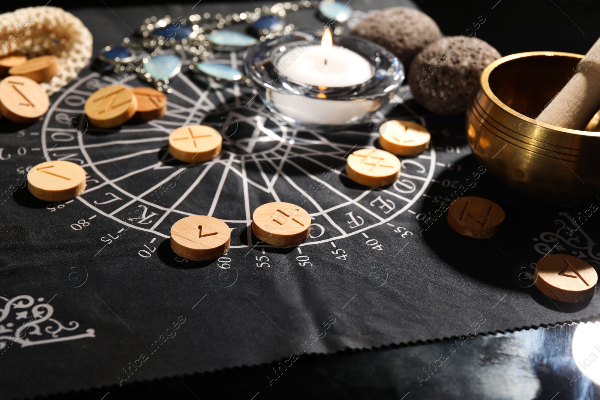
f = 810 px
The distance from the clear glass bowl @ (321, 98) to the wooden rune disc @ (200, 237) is 97 millimetres.
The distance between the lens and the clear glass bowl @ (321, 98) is 393 millimetres.
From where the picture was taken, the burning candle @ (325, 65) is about 404 millimetres away.
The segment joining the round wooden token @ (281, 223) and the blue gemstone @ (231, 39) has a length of 177 millimetres.
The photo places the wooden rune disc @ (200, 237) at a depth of 344 millimetres.
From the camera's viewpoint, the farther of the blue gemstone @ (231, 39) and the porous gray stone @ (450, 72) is the blue gemstone.
